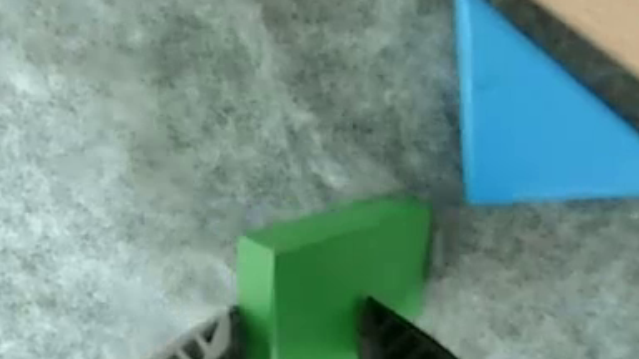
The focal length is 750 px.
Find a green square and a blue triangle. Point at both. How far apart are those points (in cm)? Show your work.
Green square: at (310, 270), depth ≈ 11.7 cm
Blue triangle: at (543, 140), depth ≈ 12.1 cm
Offset across the image ≈ 4.3 cm
Depth offset = 12.1 − 11.7 = 0.4 cm
Straight-line distance = √(offset across the image² + depth offset²) = √(4.3² + 0.4²) = 4.3 cm
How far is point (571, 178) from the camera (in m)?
0.122
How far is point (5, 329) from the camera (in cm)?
14.3
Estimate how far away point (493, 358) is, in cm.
13.7
